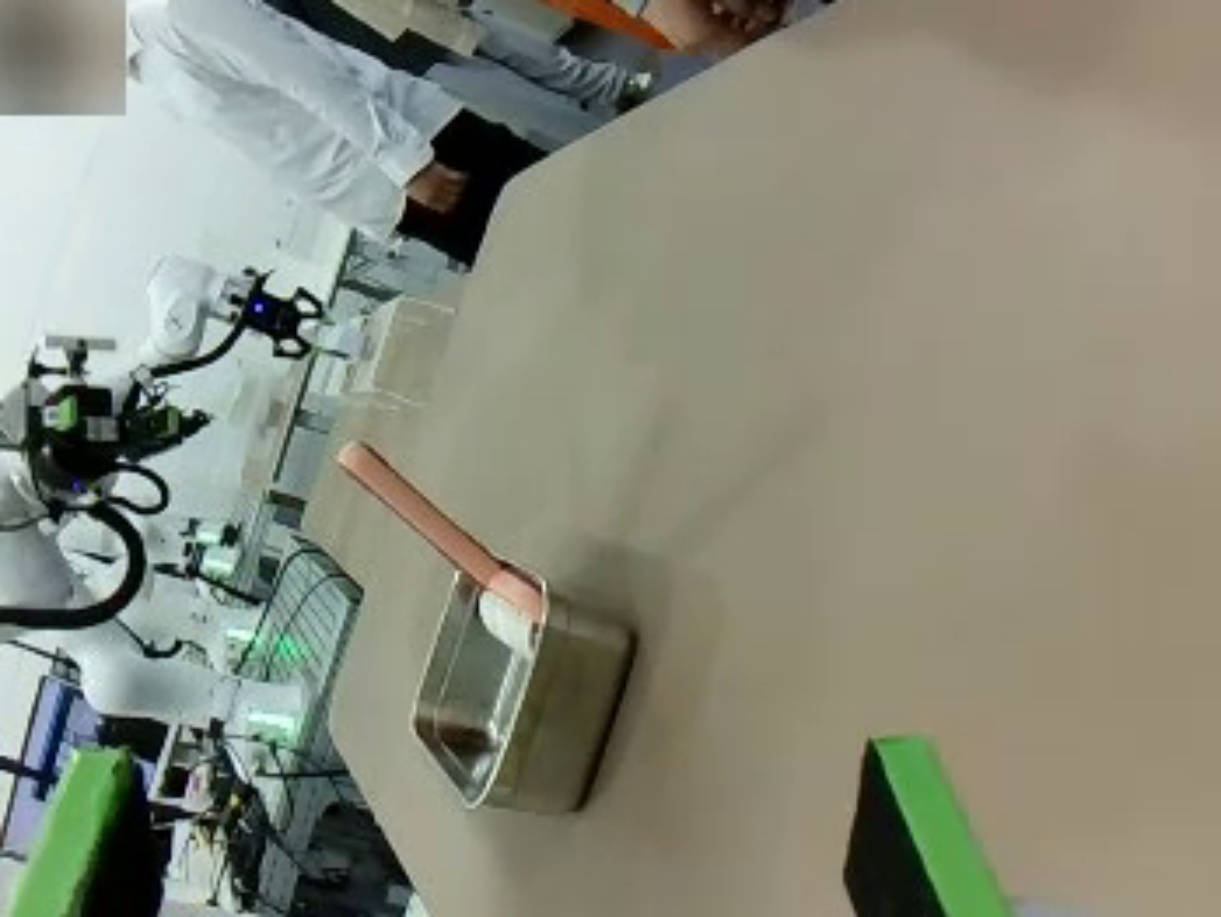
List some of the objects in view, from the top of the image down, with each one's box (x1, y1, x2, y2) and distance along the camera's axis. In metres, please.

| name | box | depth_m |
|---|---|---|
| pink handled utensil | [336, 441, 546, 626] | 0.680 |
| rectangular metal container | [413, 574, 633, 816] | 0.605 |

